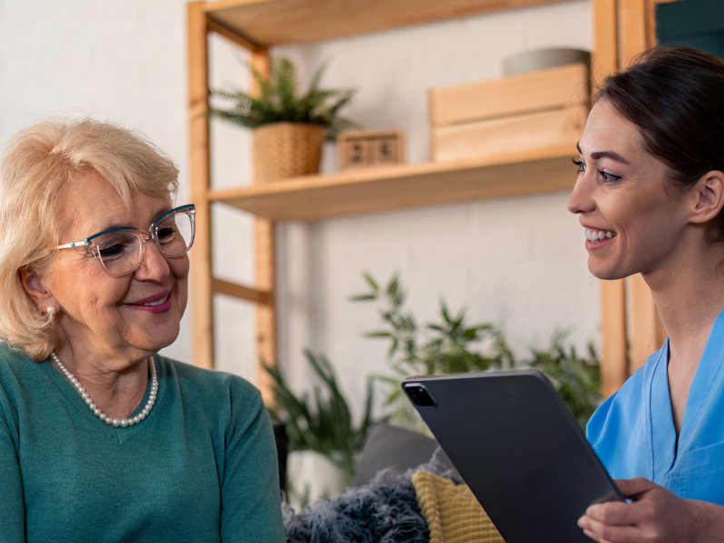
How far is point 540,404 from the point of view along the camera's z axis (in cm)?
117

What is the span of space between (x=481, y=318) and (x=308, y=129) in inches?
24.4

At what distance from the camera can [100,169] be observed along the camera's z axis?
1524 mm

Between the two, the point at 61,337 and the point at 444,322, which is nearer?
the point at 61,337

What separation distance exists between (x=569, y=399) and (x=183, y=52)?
1.48 meters

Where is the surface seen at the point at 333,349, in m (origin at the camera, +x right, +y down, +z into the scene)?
(-0.07, 0.20, 3.39)

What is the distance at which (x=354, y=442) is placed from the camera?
3.11 meters

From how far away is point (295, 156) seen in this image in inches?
121

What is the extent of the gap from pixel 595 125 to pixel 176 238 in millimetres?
501

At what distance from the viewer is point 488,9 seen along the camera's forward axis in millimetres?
3232

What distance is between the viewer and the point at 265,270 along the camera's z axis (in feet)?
11.2

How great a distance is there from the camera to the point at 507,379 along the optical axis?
119 cm

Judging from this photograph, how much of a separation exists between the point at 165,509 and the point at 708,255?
0.68 meters

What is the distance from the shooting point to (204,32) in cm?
317

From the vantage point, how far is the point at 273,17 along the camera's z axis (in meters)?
3.23

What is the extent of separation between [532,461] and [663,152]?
1.31ft

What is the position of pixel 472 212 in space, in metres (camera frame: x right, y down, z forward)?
(0.27, -0.15, 3.25)

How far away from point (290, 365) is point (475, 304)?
1.74 feet

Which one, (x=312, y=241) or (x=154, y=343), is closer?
(x=154, y=343)

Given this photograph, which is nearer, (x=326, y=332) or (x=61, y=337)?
(x=61, y=337)

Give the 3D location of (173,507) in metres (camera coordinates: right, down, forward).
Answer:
(-0.21, 0.27, 1.51)
